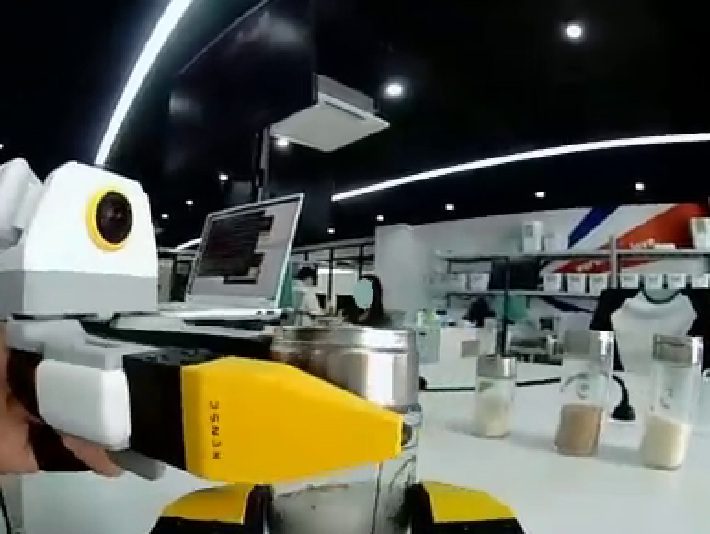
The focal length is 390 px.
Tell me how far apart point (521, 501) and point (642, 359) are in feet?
3.246

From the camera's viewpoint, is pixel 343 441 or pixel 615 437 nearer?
pixel 343 441

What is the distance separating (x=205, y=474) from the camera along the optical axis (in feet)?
0.234

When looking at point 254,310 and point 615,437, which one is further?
point 254,310

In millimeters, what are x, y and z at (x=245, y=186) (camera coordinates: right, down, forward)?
(-615, -465, 2124)

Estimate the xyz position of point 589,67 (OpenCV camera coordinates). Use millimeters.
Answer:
(1971, -1741, 2527)

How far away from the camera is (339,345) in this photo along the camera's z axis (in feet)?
0.295

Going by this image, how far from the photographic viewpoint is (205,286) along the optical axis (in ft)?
2.839

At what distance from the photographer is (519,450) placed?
12.89 inches

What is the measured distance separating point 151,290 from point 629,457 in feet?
1.368

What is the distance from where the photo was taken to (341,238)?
6.251m

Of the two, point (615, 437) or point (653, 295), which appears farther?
point (653, 295)

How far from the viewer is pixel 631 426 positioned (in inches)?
14.59

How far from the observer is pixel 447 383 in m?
0.692

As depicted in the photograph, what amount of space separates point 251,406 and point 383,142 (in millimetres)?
4666

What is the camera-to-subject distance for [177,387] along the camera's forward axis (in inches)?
2.94

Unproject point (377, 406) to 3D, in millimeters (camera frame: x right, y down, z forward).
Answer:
(5, 30, 80)

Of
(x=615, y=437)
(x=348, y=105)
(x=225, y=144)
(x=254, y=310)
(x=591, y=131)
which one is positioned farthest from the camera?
(x=591, y=131)

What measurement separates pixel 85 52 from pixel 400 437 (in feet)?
12.724

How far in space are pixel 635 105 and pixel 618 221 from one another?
194.7 centimetres

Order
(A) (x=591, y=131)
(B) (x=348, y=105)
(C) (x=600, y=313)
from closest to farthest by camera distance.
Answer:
1. (C) (x=600, y=313)
2. (B) (x=348, y=105)
3. (A) (x=591, y=131)

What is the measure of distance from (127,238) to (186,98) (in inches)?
38.72

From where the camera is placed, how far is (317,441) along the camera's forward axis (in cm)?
7.4
